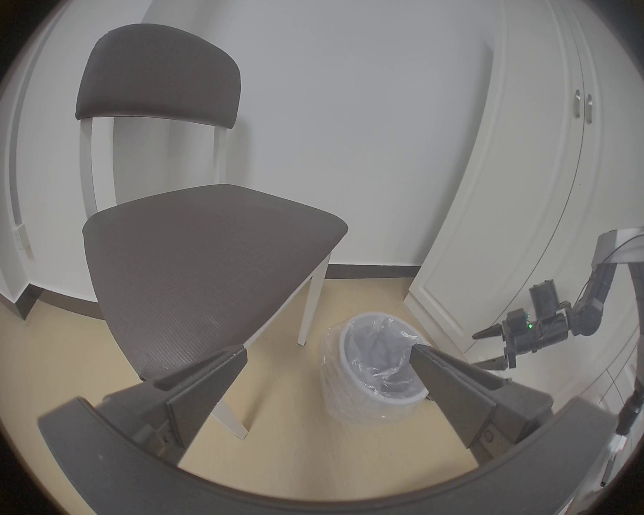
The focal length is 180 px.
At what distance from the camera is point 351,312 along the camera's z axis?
2.493ft

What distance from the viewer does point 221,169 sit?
0.43 metres

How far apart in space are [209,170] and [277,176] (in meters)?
0.24

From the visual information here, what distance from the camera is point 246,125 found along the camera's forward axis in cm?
48.4

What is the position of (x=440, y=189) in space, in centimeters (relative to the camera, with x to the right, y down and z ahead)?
(62.7, -36.5, 82.0)

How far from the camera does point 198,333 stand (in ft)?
0.30

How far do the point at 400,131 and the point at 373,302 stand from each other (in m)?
0.78

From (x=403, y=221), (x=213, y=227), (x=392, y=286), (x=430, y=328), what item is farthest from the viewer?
(x=392, y=286)

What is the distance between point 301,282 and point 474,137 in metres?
1.19

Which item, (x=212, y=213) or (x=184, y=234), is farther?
(x=212, y=213)

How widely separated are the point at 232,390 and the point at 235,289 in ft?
1.49

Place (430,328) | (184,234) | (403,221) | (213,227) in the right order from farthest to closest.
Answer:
1. (403,221)
2. (430,328)
3. (213,227)
4. (184,234)

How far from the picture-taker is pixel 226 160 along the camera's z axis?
527mm

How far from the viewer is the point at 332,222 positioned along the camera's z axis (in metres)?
0.33

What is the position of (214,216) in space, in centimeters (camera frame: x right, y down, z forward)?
(-15.4, -5.9, 23.3)

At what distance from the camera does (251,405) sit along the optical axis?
370mm

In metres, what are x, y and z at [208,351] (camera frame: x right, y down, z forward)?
(-0.066, 0.054, 0.088)

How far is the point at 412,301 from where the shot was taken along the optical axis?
2.728 feet

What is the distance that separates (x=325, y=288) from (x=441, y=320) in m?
0.54

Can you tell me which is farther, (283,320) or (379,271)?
(379,271)

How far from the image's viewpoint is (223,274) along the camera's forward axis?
5.58 inches

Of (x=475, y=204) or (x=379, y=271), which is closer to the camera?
(x=475, y=204)

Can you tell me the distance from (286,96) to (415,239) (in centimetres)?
92.8
